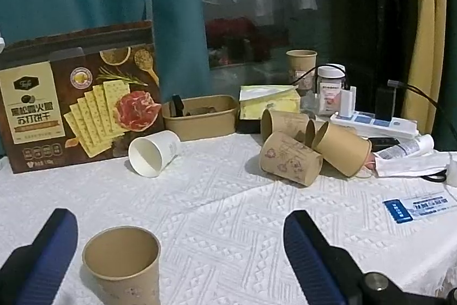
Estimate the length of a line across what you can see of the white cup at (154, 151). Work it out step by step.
Actual size ≈ 6.7 cm
Edge pixels: (139, 137), (168, 163)
Size in pixels = √((168 − 139)² + (163 − 137)²) = 39 px
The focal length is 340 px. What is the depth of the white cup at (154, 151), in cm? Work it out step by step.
Depth = focal length × actual size ÷ size in pixels = 340 × 6.7 ÷ 39 = 58.4 cm
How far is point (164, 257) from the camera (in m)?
0.389
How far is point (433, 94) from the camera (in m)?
0.866
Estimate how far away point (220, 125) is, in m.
0.699
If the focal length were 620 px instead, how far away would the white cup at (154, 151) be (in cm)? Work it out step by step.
Depth = focal length × actual size ÷ size in pixels = 620 × 6.7 ÷ 39 = 106.5 cm
